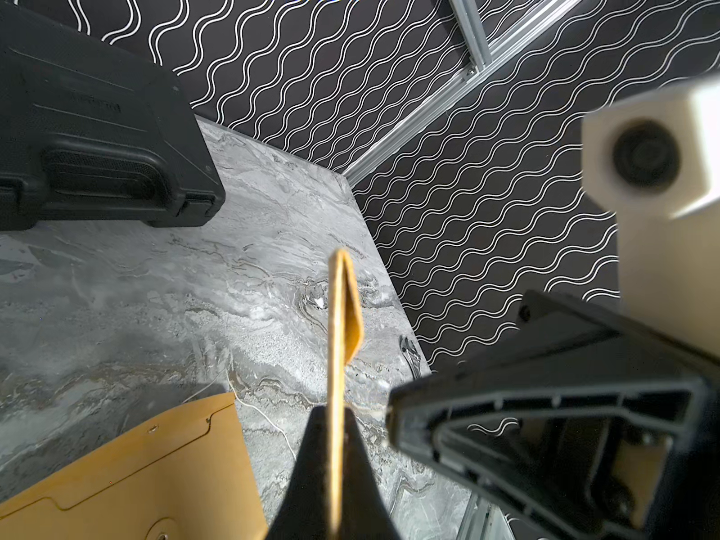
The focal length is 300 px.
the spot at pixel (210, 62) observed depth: 41.7 cm.
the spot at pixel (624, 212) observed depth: 10.4 cm.
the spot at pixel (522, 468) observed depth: 10.9 cm.
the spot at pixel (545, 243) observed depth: 62.9 cm.
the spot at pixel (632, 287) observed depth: 12.8 cm.
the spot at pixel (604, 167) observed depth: 10.4 cm.
